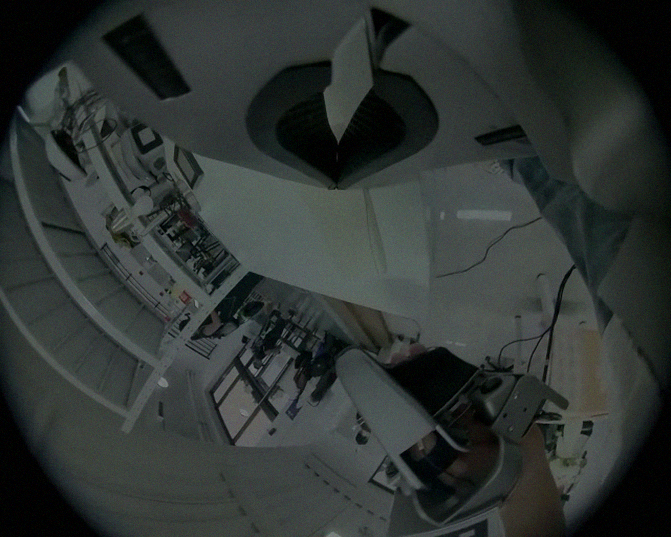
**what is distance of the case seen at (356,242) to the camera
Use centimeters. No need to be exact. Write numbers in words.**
nineteen centimetres

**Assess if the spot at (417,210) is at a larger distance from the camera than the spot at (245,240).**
no

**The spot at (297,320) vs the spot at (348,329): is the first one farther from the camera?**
yes

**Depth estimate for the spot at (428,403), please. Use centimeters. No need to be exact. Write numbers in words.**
eight centimetres

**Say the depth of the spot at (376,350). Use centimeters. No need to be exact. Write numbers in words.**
two hundred seventy-seven centimetres

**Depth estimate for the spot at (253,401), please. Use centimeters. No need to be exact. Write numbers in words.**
three hundred thirty-five centimetres

